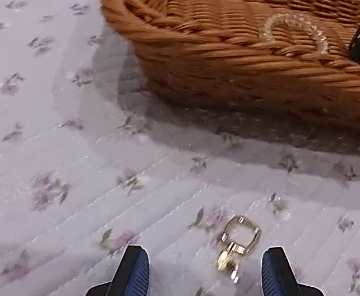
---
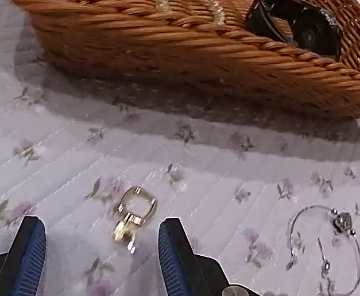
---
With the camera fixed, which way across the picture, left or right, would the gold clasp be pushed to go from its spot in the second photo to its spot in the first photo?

right

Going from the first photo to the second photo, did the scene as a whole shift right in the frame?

no

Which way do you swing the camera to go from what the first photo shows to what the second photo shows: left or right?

right

